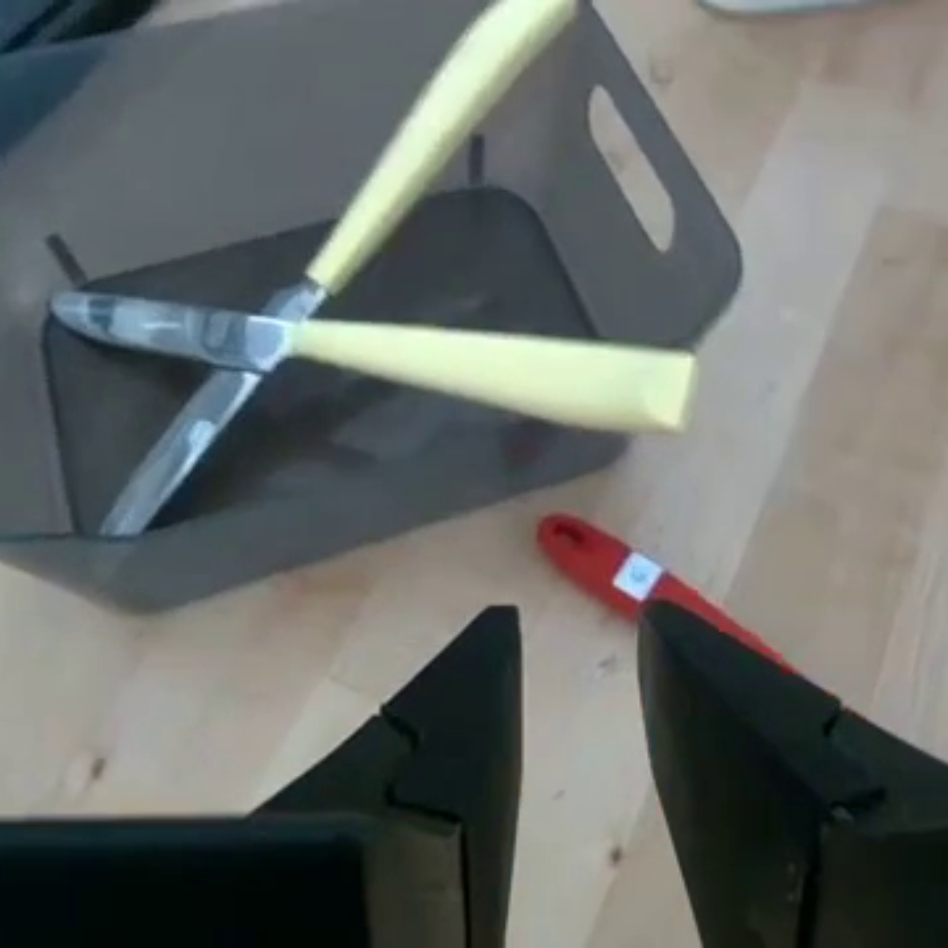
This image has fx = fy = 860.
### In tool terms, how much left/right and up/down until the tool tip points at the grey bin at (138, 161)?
left: 12.1 centimetres, up: 5.9 centimetres

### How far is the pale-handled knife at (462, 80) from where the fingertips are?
about 18.0 centimetres

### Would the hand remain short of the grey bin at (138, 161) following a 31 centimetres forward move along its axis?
no

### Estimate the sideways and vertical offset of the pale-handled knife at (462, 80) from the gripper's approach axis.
left: 2.0 centimetres, up: 8.0 centimetres

